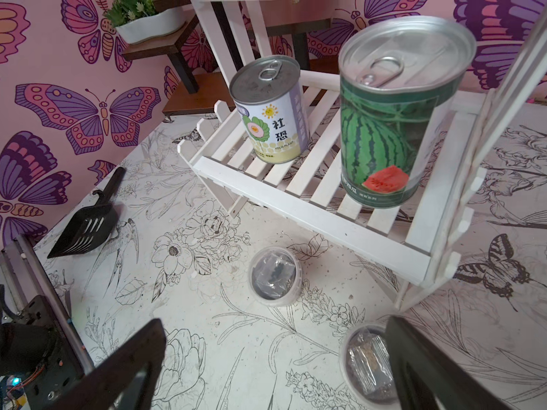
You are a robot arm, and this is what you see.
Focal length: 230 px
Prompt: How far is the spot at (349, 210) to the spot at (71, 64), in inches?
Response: 26.4

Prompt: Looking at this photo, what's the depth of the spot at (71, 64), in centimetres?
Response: 51.6

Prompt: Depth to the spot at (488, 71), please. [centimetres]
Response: 41.4

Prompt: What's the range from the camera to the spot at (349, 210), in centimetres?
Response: 22.7

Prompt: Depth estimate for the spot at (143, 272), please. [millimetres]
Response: 418

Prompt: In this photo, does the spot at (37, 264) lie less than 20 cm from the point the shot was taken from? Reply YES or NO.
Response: NO

